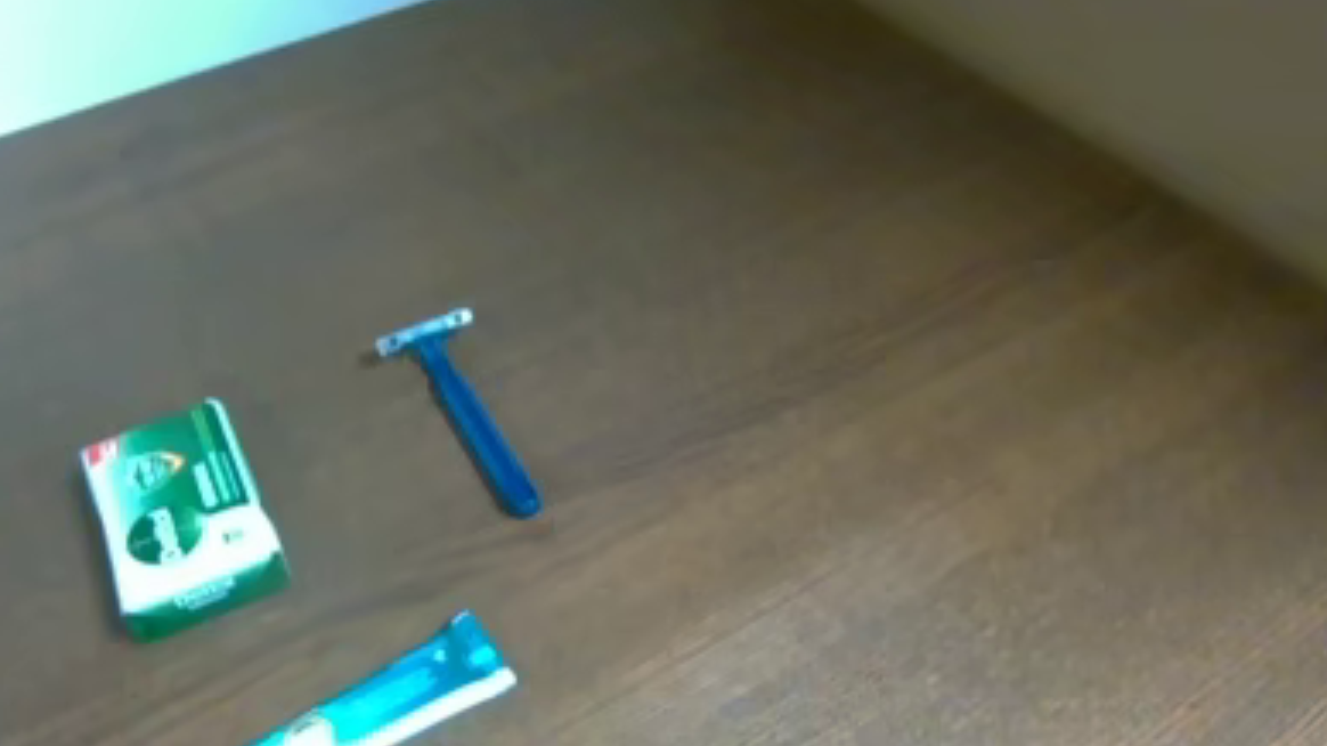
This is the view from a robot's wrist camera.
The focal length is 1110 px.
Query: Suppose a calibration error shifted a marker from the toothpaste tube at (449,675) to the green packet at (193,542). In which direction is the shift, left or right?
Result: left
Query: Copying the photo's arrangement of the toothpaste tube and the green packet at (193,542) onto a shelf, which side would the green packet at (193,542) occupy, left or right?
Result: left
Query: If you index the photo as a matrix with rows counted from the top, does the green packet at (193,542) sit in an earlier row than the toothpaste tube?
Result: yes
